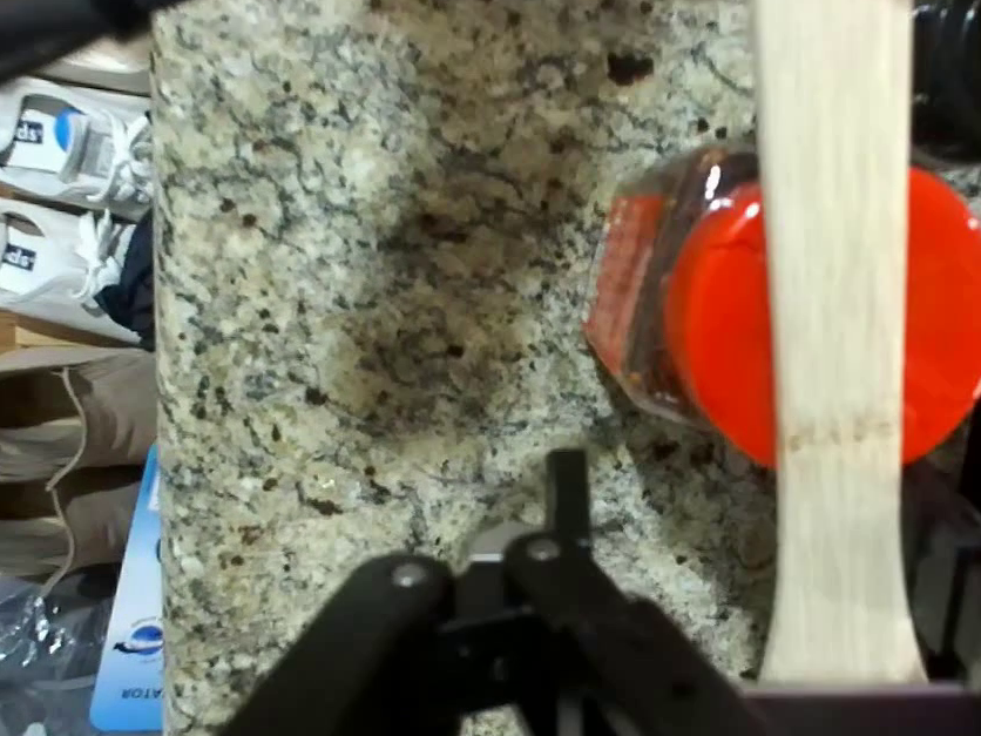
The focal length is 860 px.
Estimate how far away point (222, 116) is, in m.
0.265
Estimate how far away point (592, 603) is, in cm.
10.5
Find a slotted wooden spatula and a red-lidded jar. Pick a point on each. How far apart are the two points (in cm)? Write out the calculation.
Slotted wooden spatula: at (831, 36), depth ≈ 12.5 cm
Red-lidded jar: at (680, 315), depth ≈ 14.8 cm
Gap in the image plane ≈ 4.2 cm
Depth gap = 14.8 - 12.5 = 2.3 cm
Straight-line distance = √(gap in the image plane² + depth gap²) = √(4.2² + 2.3²) = 4.8 cm
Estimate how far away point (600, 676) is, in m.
0.090
